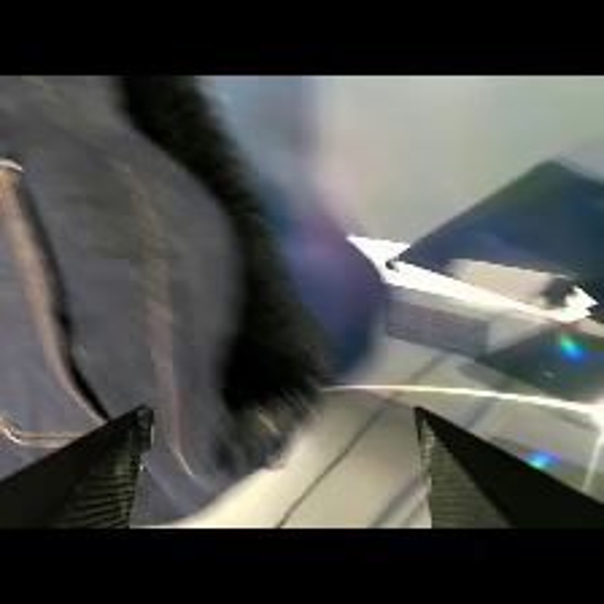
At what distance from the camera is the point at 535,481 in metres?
0.121

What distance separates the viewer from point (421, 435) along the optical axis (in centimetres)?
15.9

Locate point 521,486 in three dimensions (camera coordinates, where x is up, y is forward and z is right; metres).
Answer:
(-0.029, 0.118, 0.049)

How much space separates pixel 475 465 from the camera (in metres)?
0.130

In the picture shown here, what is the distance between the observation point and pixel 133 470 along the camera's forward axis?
157mm

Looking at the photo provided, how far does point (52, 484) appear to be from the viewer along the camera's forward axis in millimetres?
118

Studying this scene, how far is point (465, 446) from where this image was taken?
139 mm

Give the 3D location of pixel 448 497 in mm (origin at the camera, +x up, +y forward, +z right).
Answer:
(-37, 142, 43)

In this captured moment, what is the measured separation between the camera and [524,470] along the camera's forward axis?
126mm

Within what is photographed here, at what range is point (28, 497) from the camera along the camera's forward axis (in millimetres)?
112

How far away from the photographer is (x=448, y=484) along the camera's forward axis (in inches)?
5.58
